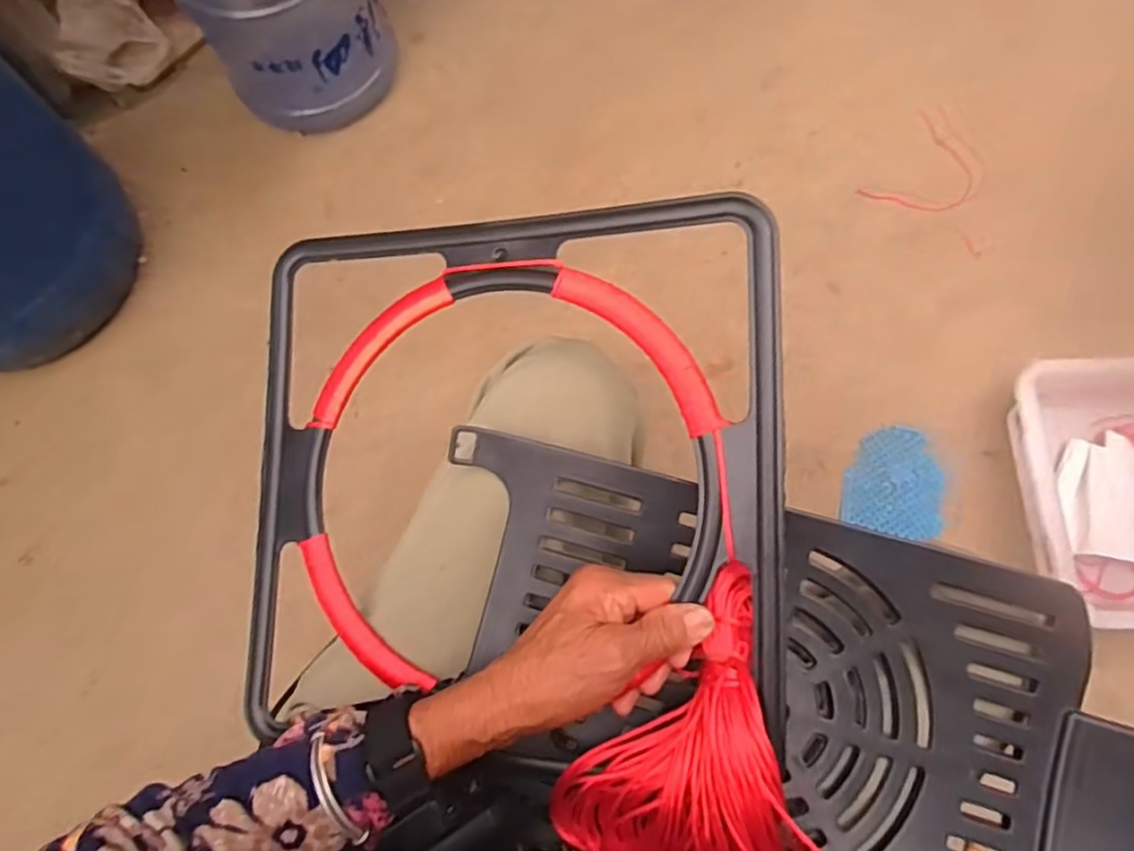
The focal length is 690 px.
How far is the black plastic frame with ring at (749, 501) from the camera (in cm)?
41.2
